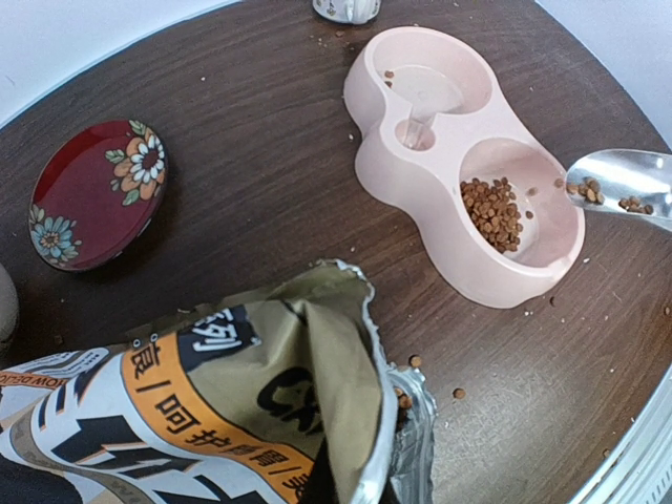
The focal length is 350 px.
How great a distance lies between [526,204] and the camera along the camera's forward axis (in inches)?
12.50

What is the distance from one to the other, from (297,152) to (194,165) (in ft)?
0.317

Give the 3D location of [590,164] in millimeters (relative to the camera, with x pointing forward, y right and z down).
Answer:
(208, 179, -72)

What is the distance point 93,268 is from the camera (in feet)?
0.789

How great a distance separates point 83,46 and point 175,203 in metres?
0.304

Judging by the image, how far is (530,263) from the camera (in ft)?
0.923

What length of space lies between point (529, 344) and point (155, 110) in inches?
17.04

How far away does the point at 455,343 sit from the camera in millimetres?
274

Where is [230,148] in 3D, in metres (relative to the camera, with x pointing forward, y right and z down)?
(0.306, -0.106, -0.106)

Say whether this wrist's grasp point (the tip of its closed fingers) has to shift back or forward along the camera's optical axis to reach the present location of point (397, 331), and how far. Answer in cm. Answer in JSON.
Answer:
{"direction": "forward", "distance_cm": 17.9}

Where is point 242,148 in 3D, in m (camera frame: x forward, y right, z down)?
(0.307, -0.095, -0.106)

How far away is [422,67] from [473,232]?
0.720 feet

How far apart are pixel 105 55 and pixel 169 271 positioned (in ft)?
1.112

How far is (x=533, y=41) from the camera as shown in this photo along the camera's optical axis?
1.383ft

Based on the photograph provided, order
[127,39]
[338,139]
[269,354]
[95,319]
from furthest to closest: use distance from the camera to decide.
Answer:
[127,39], [338,139], [95,319], [269,354]

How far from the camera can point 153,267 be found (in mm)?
266

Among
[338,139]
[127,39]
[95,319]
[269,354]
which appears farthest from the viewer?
[127,39]

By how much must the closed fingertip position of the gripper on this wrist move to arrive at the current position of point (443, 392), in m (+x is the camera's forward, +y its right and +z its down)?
(0.168, 0.077, 0.050)

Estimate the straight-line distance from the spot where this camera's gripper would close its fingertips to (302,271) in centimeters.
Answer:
19.4

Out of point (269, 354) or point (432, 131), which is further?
point (432, 131)

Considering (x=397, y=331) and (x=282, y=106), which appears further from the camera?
(x=282, y=106)

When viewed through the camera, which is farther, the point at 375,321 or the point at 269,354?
the point at 375,321

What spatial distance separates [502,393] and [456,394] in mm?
45

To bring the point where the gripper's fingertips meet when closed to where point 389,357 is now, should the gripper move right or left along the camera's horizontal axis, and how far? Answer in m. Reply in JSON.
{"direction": "right", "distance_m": 0.033}

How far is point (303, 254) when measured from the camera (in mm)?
283

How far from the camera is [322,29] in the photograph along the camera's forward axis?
36.9cm

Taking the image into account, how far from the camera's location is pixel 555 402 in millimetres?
265
